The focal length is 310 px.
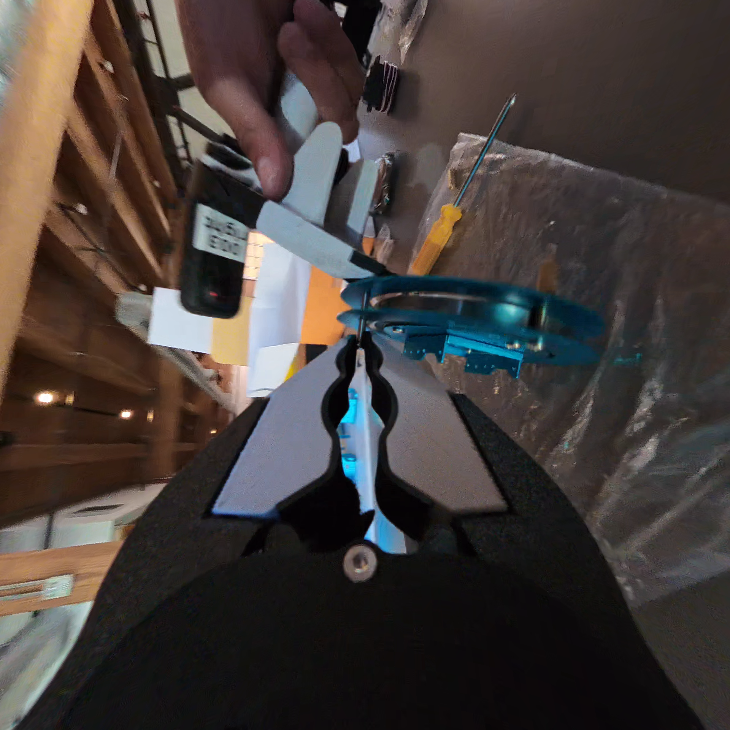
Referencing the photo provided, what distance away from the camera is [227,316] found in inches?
9.71

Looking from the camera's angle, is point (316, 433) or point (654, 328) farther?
point (654, 328)

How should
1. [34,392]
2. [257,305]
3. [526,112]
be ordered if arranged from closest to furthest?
[526,112] → [257,305] → [34,392]

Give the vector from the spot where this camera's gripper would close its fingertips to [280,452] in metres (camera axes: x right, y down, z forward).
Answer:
(-0.021, 0.036, -0.077)

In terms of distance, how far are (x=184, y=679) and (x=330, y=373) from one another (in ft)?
0.249

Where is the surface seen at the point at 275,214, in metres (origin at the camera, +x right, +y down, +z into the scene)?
(-0.041, -0.070, 0.142)

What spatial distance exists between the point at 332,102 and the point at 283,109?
0.026 m

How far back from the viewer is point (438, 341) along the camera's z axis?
146 millimetres

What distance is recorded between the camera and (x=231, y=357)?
136.0 cm

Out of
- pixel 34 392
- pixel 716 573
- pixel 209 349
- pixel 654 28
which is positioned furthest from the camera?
pixel 34 392

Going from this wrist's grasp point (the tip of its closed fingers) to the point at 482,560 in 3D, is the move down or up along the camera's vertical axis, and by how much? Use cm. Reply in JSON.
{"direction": "down", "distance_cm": 4.8}

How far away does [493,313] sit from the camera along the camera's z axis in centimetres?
9.4

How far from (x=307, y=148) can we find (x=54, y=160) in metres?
4.177

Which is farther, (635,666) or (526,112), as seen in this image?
(526,112)

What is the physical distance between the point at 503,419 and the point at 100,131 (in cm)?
674.8

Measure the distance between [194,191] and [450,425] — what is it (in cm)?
17.6

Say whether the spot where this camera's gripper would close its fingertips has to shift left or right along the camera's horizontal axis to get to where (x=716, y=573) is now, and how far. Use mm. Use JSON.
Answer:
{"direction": "right", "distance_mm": 123}

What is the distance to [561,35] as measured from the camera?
0.569 ft

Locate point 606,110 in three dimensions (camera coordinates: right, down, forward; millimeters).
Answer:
(117, -123, 148)

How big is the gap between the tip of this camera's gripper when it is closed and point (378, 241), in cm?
32.8

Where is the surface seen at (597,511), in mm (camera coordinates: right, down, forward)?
(110, 69, 145)

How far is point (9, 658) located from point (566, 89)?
13.241 feet

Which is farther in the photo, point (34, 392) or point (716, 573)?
point (34, 392)

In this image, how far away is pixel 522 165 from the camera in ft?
0.644

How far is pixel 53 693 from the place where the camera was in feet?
0.137

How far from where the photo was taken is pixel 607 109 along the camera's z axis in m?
0.148

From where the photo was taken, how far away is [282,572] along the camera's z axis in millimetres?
50
